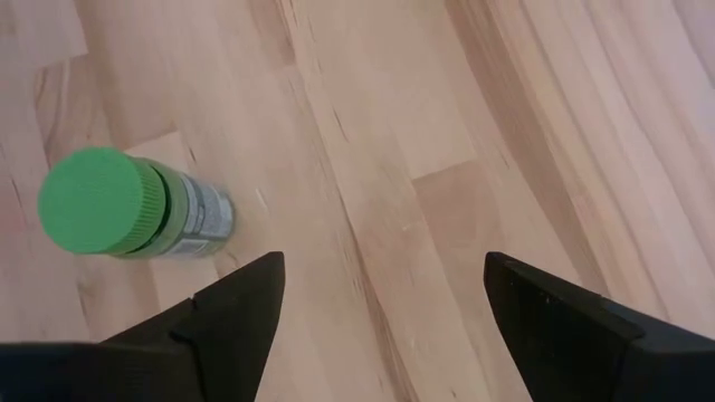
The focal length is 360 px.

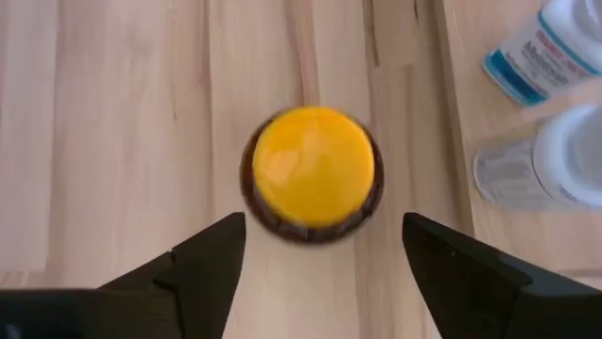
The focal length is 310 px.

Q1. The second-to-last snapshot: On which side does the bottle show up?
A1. left

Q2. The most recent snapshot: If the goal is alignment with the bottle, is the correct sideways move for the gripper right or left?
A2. right

